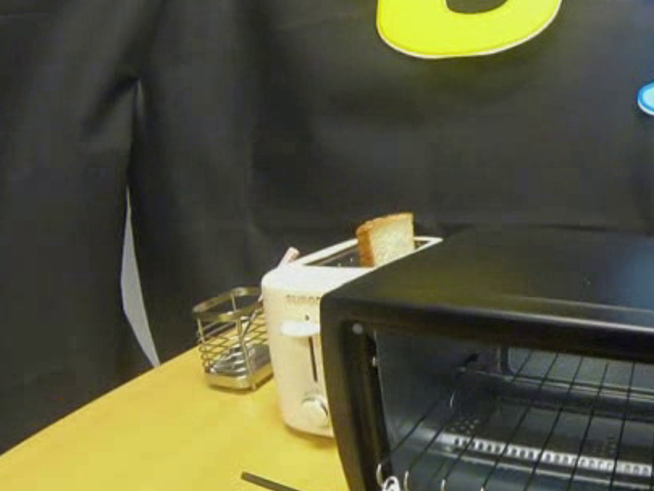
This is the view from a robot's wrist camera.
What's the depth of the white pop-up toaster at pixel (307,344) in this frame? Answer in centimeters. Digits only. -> 41
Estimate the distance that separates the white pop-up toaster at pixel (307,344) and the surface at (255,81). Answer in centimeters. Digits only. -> 61
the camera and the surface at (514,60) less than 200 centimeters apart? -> yep
